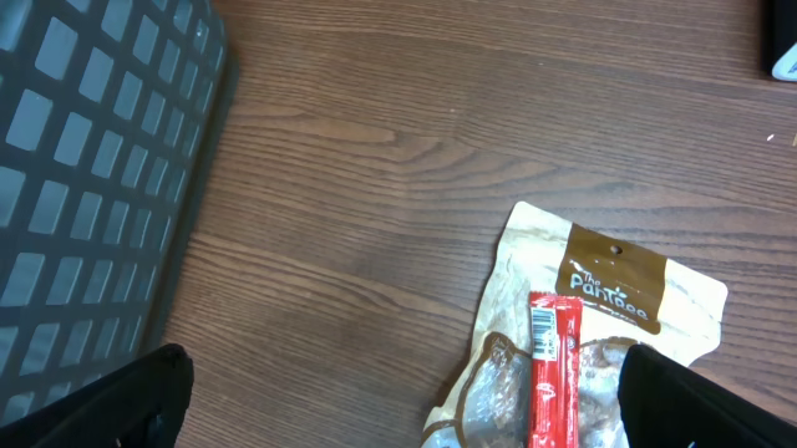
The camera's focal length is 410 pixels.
For alignment with the tan snack bag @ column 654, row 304, the direction of travel is right.
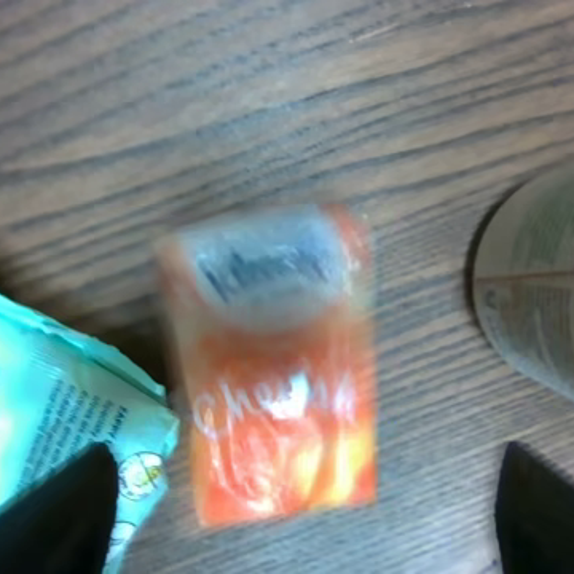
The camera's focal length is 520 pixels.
For alignment with the teal packet, the direction of travel is left.
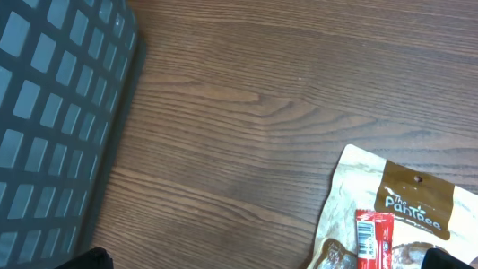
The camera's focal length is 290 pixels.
For alignment with the tan snack bag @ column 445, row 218, the direction of travel is right.
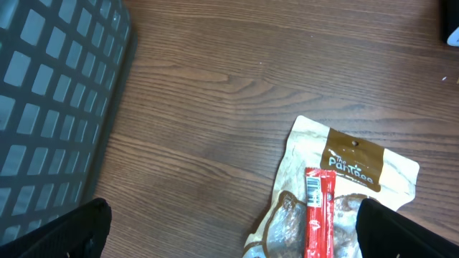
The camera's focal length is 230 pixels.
For alignment with the tan snack bag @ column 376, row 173, the direction of travel is right.
